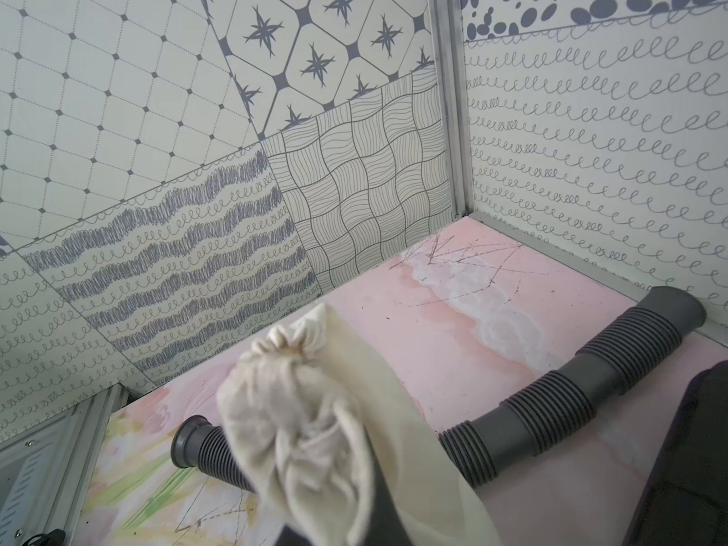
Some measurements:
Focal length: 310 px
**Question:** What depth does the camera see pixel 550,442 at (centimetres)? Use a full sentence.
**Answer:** The depth of pixel 550,442 is 28.2 cm.

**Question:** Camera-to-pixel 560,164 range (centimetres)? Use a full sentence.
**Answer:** The z-distance from the camera to pixel 560,164 is 43.5 cm.

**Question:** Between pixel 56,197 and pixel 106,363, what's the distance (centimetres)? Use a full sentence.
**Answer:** distance from pixel 56,197 to pixel 106,363 is roughly 26.9 cm

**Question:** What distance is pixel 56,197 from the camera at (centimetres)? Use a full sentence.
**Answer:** Pixel 56,197 sits 36.0 cm from the camera.

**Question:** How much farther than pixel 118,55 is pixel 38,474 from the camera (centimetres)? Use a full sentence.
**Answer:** Measured from the camera, pixel 38,474 sits behind pixel 118,55 by 7.7 cm.

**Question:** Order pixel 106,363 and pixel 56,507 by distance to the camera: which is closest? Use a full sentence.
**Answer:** Of pixel 106,363 and pixel 56,507, the one in front from the camera's view is pixel 56,507.

